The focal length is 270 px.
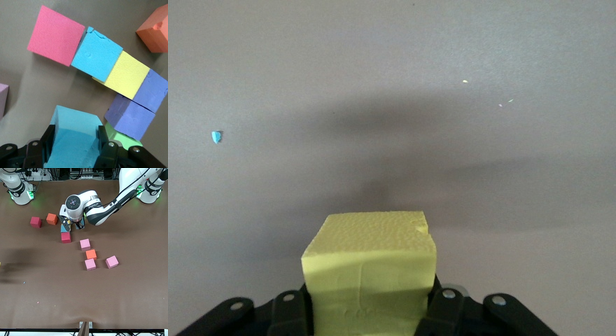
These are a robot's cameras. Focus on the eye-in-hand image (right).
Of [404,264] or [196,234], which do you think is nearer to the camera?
[404,264]

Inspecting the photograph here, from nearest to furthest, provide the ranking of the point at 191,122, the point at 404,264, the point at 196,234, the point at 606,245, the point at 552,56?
the point at 404,264 → the point at 552,56 → the point at 606,245 → the point at 191,122 → the point at 196,234

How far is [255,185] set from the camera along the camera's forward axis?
281 millimetres

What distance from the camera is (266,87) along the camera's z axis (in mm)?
251

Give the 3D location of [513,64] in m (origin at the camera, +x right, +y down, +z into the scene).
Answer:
(0.096, -0.084, 0.216)

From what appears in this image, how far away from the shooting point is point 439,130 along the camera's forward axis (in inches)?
9.41

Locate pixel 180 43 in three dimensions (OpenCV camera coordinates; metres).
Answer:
(-0.199, -0.117, 0.251)

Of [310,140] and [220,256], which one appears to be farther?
[220,256]

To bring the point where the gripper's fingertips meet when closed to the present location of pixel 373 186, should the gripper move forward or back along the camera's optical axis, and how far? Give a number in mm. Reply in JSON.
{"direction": "forward", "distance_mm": 99}

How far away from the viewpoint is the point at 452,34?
216 millimetres

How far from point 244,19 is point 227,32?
0.80 inches

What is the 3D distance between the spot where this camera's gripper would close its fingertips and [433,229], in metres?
0.113

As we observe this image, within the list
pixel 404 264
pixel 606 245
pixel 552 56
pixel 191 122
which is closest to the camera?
pixel 404 264

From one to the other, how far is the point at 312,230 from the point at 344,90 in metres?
0.148

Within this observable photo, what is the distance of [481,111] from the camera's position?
0.754ft

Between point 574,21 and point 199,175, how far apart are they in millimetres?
374

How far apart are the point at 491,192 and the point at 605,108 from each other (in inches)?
4.36

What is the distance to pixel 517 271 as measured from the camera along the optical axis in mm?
265

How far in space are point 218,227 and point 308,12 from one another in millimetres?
246

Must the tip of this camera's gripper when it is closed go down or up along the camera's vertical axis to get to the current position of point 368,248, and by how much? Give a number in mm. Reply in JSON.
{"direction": "up", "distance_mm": 26}

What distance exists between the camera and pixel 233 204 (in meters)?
0.291

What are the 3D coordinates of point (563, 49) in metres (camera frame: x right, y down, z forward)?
(0.132, -0.093, 0.208)

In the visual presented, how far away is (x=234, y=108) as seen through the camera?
0.856 ft

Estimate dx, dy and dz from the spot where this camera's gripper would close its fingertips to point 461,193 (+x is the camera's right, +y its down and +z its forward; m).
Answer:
(0.073, -0.038, 0.088)

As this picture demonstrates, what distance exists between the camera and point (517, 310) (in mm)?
100

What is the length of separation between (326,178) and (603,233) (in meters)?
0.262

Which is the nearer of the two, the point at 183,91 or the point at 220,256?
the point at 183,91
